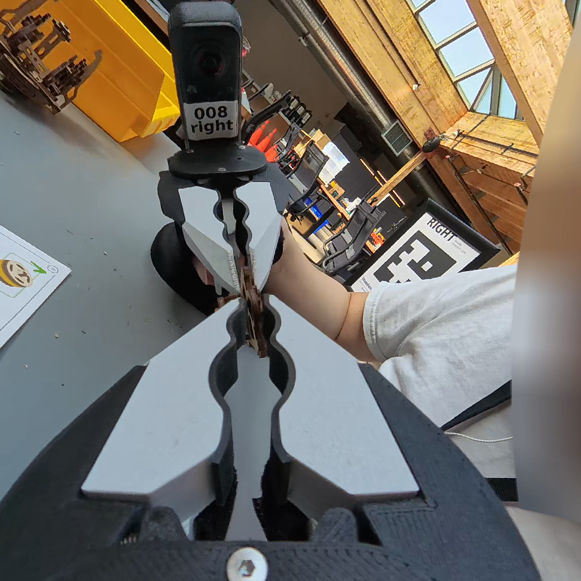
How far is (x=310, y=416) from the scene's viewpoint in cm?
7.7

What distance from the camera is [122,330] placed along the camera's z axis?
0.223 metres

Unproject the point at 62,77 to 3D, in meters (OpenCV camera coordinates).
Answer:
(-0.223, -0.202, 0.340)

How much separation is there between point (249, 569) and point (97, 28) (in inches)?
19.88

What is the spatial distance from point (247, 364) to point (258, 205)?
0.157 m

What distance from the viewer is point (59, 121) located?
0.363m

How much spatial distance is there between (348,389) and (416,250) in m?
0.875

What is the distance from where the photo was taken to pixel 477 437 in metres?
0.280

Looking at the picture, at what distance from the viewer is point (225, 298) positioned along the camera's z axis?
304mm

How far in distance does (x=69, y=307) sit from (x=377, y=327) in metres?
0.358

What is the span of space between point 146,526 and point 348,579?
3.3 centimetres

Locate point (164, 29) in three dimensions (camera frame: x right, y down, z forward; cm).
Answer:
(-48.3, -96.4, 138.3)

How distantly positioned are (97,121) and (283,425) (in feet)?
1.609

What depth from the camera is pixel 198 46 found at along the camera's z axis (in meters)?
0.225

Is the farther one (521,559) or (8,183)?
(8,183)

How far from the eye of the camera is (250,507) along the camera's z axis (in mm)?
202

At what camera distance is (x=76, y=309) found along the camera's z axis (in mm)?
206

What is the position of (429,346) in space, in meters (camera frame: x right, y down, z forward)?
(0.142, 0.062, 0.368)

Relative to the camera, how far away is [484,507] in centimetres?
6.1
